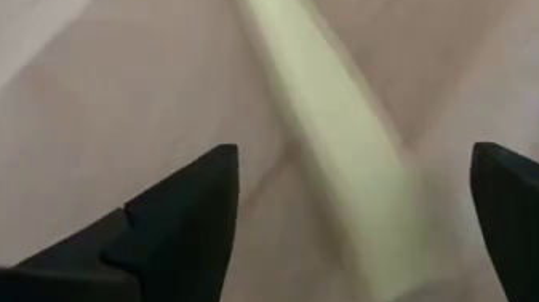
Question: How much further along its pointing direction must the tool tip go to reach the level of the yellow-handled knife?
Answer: ~0.7 cm

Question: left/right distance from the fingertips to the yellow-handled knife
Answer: right by 0.4 cm

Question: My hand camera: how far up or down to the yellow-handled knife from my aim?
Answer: down by 0.8 cm

